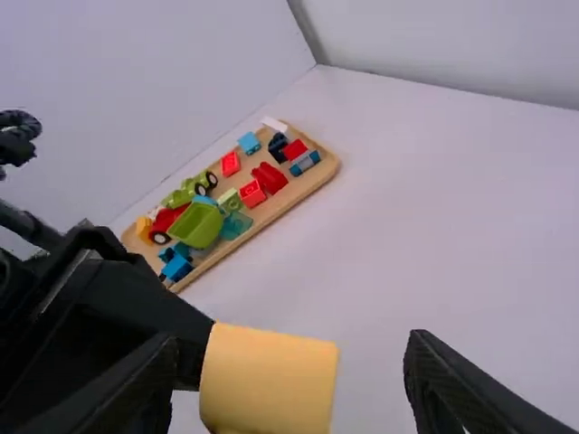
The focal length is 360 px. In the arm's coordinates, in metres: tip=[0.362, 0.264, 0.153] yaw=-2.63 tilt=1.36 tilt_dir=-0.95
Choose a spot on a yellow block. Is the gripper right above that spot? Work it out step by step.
Yellow block: pixel (267, 381)
Going straight down, the gripper lands at: (293, 351)
Error right in the image ≈ 0.000 m
Error up in the image ≈ -0.013 m
Image right, in the arm's axes = (cos(yaw), sin(yaw)) = (cos(-2.63), sin(-2.63)) = (-0.872, -0.490)
Image up, in the arm's axes = (-sin(yaw), cos(yaw)) = (0.490, -0.872)
Move = error right · image right + error up · image up = 0.000 · (-0.872, -0.490) + (-0.013) · (0.490, -0.872) = (-0.006, 0.011) m
New position = tip + move = (0.362, 0.264) + (-0.006, 0.011) = (0.356, 0.275) m
Distance to move = √((-0.006)² + 0.011²) = 0.013 m
Lined up (within 0.02 m)? 0.013 < 0.02, so yes
